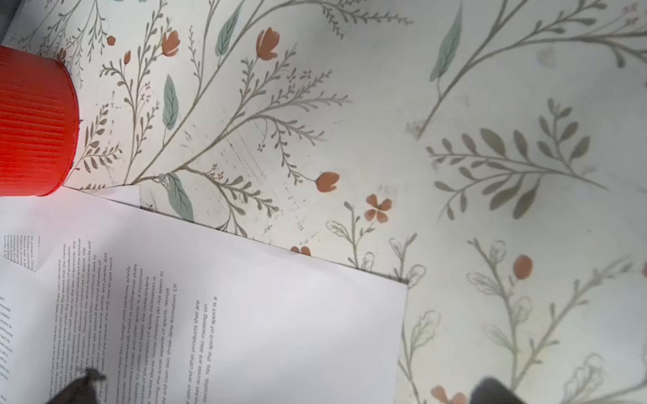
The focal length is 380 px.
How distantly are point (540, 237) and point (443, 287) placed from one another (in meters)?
0.038

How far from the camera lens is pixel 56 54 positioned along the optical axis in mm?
279

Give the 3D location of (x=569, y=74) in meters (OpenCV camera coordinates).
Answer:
(0.082, -0.041, 0.135)

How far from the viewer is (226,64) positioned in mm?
202

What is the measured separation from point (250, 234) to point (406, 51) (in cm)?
11.1

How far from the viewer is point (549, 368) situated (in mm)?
141

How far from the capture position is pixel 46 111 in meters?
0.247

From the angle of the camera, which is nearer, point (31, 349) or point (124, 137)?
point (124, 137)

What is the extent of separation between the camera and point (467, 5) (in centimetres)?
14.8

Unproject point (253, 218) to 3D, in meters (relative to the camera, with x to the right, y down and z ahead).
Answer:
(-0.038, 0.008, 0.195)

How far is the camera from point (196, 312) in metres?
0.214

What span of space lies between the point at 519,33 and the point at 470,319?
3.92 inches

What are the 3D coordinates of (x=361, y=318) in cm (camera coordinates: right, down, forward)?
(1.5, 4.7, 17.0)

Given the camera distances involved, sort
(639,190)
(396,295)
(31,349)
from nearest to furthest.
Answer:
(639,190) → (396,295) → (31,349)

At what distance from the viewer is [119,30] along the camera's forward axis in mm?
242

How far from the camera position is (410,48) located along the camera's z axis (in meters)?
0.158

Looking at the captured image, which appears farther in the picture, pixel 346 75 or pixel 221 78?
pixel 221 78

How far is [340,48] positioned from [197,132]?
0.310ft

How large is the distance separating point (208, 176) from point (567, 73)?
0.548ft

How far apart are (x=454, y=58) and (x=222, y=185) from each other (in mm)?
127

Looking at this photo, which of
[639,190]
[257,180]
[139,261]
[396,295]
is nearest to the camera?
[639,190]

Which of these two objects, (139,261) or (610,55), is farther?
(139,261)

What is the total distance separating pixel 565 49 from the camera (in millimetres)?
135
